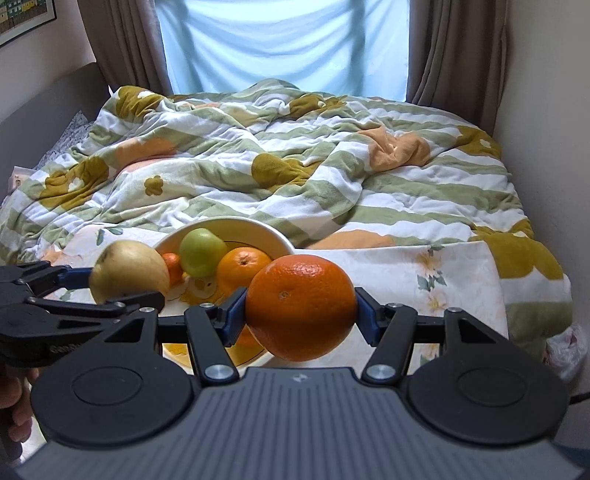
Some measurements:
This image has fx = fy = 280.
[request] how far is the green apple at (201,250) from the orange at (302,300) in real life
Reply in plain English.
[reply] The estimated distance from the green apple at (201,250) to the orange at (302,300) is 18.9 cm.
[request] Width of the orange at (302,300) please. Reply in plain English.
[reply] Side to side, the width of the orange at (302,300) is about 4.8 cm.
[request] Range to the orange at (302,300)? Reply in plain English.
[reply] The depth of the orange at (302,300) is 10.7 cm.
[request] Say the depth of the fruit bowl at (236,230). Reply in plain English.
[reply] The fruit bowl at (236,230) sits 31.7 cm from the camera.
